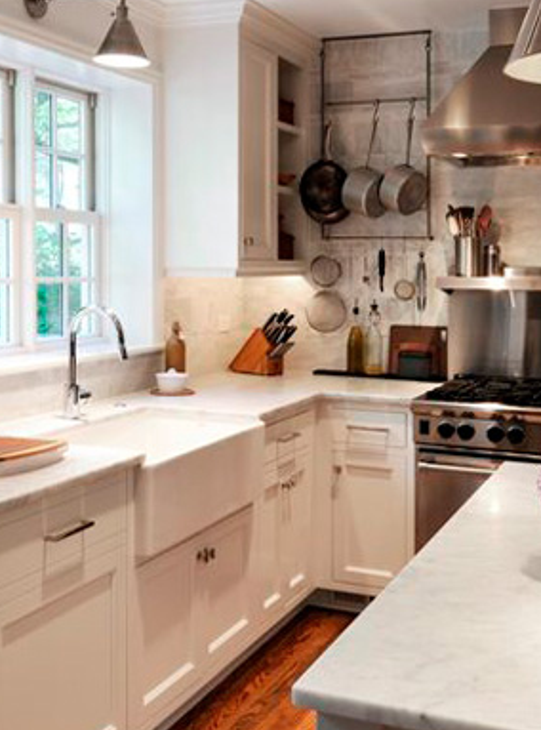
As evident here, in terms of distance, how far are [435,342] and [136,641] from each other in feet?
7.80

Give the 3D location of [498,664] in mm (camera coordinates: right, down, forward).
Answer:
(325, 427, 1534)

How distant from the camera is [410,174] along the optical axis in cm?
489

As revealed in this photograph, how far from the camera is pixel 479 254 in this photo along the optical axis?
4796 millimetres

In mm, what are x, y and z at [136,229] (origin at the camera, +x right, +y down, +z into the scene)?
(-562, -564, 4532)

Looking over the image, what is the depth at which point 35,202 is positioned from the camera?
13.4 feet

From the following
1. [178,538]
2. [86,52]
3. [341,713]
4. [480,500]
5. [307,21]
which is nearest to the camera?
[341,713]

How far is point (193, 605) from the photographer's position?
3.49m

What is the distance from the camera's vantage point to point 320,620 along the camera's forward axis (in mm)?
4613

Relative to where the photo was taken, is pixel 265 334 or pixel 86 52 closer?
pixel 86 52

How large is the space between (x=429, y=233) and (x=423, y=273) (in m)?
0.18

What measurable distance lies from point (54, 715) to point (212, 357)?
261cm

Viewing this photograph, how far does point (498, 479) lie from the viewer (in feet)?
9.41

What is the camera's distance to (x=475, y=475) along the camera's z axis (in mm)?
4232

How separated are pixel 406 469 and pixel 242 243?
1169 mm

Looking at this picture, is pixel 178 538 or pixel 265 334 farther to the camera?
pixel 265 334

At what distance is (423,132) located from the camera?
4.47 m

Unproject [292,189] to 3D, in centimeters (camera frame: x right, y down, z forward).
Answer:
(10, -82, 512)

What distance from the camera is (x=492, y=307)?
4.86 metres

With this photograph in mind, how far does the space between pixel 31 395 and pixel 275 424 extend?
94 cm

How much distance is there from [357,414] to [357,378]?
0.55 meters

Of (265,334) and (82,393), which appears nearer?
(82,393)

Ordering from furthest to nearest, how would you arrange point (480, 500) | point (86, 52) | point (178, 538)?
1. point (86, 52)
2. point (178, 538)
3. point (480, 500)
